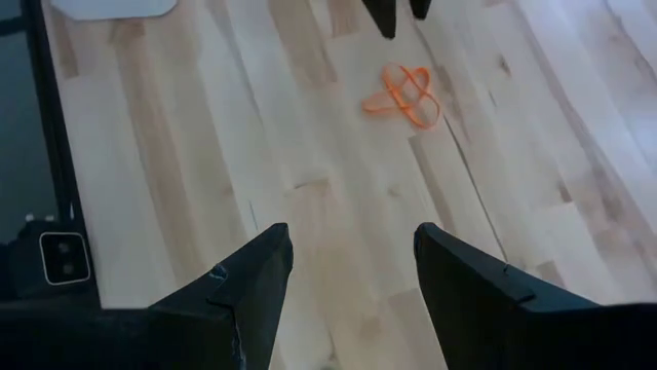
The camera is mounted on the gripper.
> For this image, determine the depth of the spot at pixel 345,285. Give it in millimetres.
304 mm
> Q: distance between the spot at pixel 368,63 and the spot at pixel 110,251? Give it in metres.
0.310 m
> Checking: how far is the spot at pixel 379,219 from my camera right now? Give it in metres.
0.317 m
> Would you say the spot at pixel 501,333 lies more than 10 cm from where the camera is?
no
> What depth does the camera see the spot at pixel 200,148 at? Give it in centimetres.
32.7 cm
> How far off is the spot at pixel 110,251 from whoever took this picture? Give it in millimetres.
306 mm
